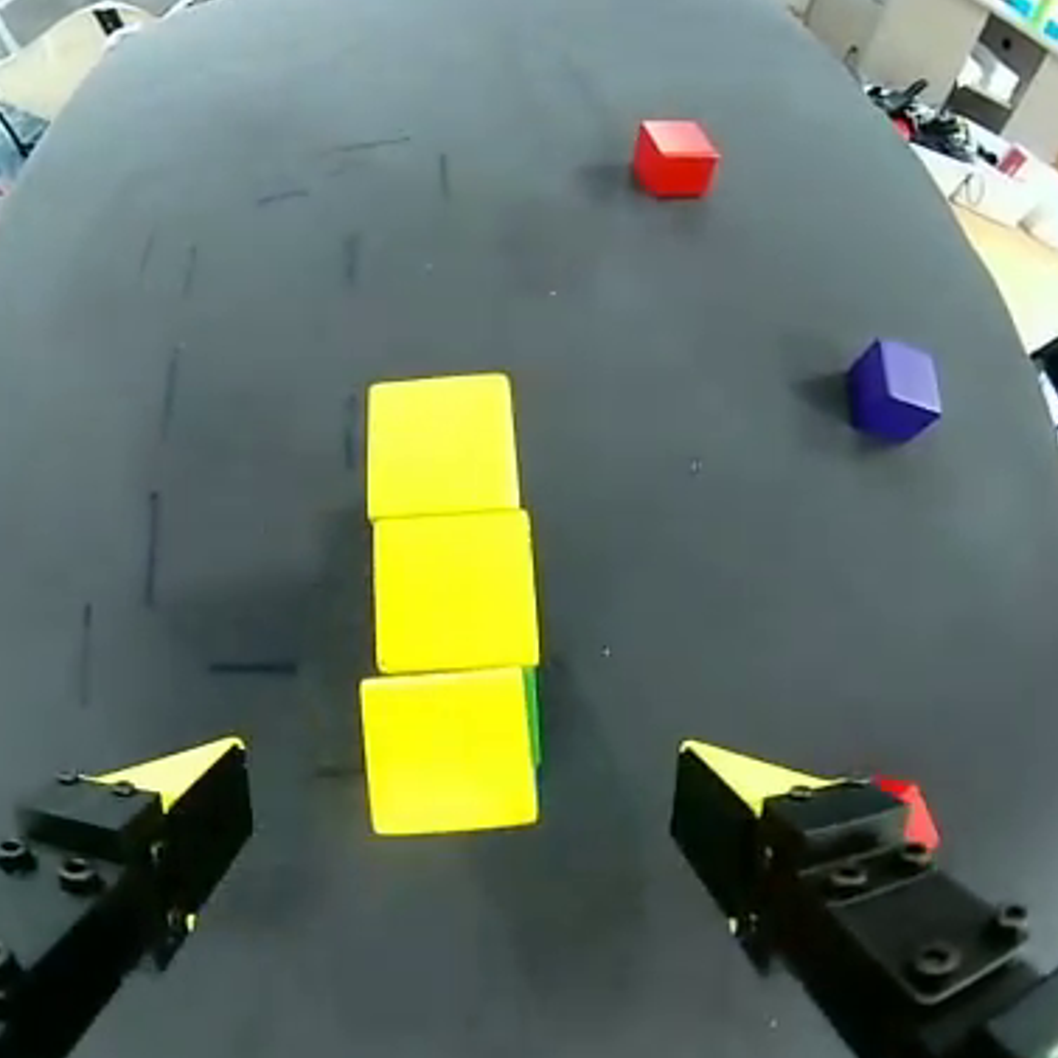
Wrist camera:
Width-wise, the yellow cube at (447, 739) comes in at 3.2 centimetres.
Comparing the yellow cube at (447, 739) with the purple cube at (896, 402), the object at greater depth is the purple cube.
